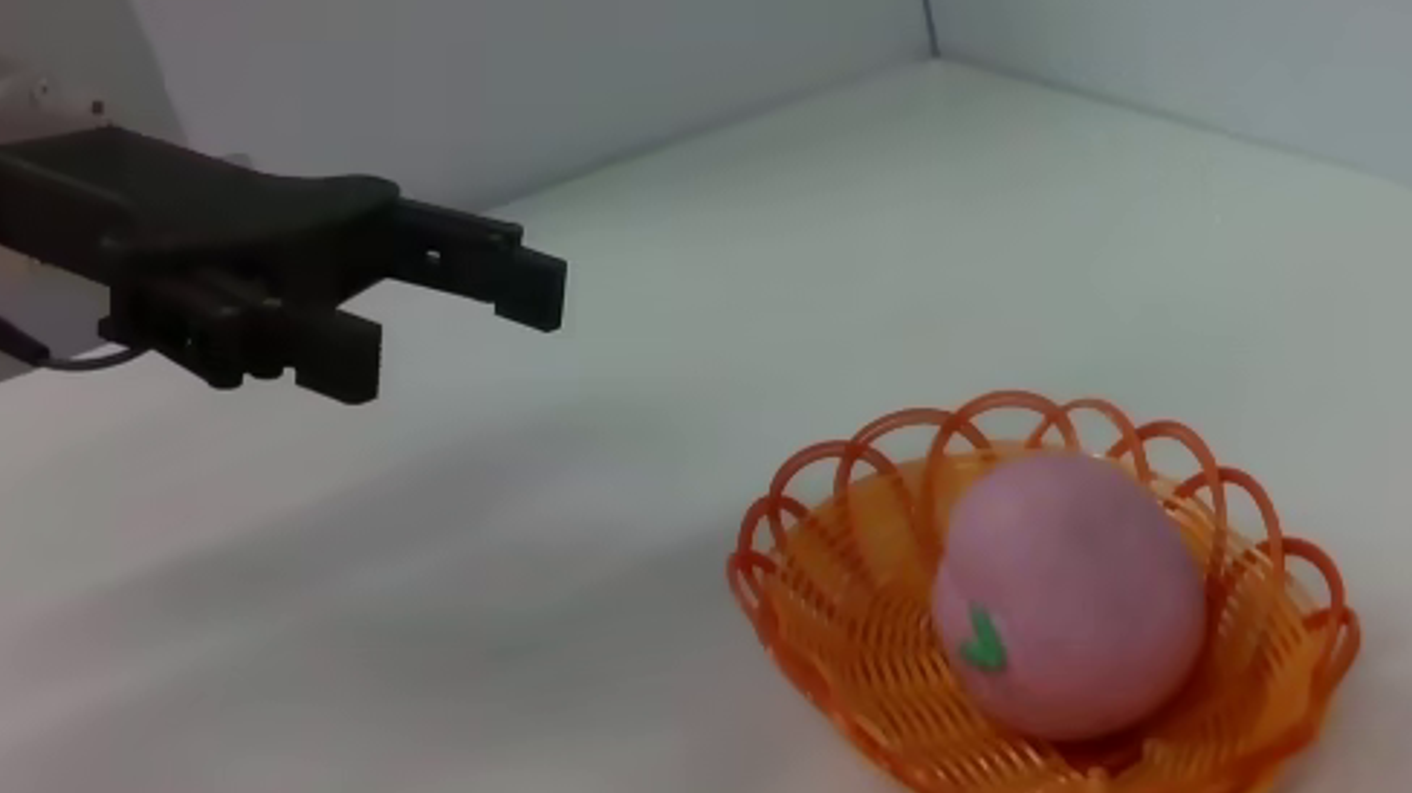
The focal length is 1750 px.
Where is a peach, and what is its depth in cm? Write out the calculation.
Location: (1069, 586)
Endpoints: (966, 487), (1159, 707)
Size in the image = √((1159 - 966)² + (707 - 487)²) = 293 px
Physical size ≈ 6.6 cm
Depth = focal length · physical size / size in the image = 1750 · 6.6 / 293 = 39.4 cm
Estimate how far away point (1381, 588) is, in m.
0.448
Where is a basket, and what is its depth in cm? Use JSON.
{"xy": [820, 597], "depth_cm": 46.7}
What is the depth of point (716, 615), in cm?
49.9
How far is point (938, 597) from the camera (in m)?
0.413
